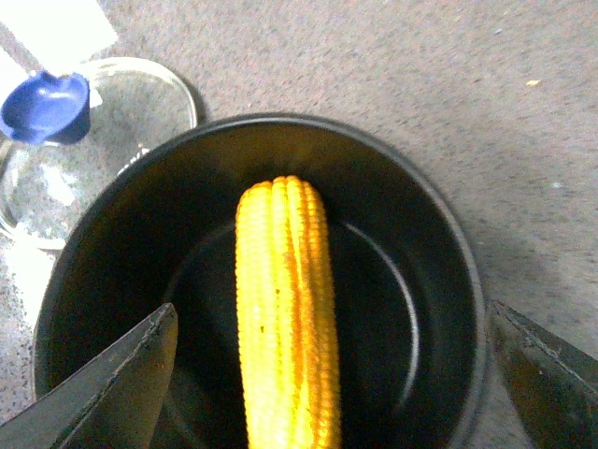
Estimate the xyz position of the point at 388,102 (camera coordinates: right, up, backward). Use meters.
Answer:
(0.068, 0.096, -0.282)

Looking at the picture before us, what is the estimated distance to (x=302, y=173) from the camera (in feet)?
0.679

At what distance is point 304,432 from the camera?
15.5cm

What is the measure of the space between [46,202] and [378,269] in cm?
24.2

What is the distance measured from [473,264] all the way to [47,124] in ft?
0.852

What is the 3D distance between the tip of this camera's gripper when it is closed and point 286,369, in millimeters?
75

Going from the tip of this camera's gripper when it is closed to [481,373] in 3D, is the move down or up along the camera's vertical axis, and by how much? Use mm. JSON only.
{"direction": "down", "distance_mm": 25}

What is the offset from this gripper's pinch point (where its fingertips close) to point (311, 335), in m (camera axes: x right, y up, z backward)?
(-0.002, -0.026, -0.070)

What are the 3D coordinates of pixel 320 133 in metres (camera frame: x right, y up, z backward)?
(0.010, 0.044, -0.173)

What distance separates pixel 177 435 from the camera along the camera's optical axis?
188 millimetres

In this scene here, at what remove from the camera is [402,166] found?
15.8cm

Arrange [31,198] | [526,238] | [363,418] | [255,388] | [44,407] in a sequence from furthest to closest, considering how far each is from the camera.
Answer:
[31,198]
[526,238]
[363,418]
[255,388]
[44,407]

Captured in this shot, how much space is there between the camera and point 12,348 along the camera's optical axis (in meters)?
0.230

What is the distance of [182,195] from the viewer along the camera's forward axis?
0.659 ft

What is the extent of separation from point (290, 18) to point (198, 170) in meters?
0.217

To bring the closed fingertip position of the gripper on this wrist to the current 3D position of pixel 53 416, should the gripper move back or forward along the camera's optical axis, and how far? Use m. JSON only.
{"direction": "back", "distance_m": 0.038}

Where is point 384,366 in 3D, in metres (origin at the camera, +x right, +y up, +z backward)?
(0.045, -0.073, -0.196)

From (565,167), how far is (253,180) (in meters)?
0.206

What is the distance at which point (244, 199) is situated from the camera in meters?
0.208

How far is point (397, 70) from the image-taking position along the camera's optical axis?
295 millimetres

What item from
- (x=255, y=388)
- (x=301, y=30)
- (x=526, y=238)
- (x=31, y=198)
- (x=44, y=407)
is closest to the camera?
(x=44, y=407)

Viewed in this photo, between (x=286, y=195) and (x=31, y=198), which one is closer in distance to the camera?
(x=286, y=195)

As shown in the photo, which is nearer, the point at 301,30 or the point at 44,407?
the point at 44,407

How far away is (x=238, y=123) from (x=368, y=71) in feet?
0.547

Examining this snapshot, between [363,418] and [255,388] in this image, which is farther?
[363,418]

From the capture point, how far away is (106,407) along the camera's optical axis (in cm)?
6.9

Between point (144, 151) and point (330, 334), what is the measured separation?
0.201m
